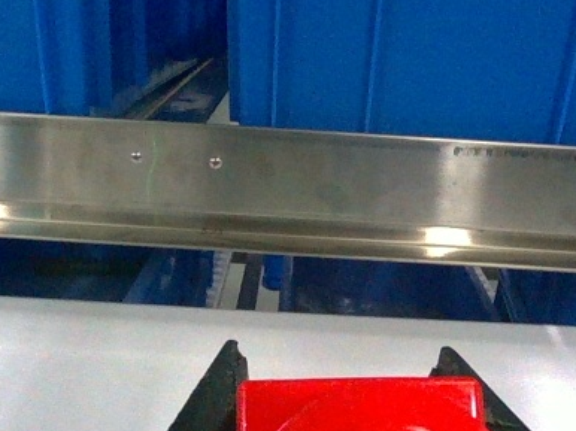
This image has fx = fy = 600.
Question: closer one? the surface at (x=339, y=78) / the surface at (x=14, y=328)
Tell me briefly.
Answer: Looks like the surface at (x=339, y=78).

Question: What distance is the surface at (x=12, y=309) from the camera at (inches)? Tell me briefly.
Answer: 20.1 inches, roughly.

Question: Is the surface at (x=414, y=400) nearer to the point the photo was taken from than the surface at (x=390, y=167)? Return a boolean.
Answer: true

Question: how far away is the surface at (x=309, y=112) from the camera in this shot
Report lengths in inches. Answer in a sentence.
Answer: It's about 16.7 inches away.

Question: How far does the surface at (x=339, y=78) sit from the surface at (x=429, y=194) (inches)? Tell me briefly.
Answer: Around 4.2 inches, point to point.

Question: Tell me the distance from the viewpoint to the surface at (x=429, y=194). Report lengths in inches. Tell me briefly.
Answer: About 17.1 inches.

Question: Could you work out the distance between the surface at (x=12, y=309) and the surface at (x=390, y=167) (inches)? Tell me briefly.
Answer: Somewhere around 13.4 inches.

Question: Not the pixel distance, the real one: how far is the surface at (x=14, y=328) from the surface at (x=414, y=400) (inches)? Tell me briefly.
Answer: Roughly 19.3 inches in a straight line.

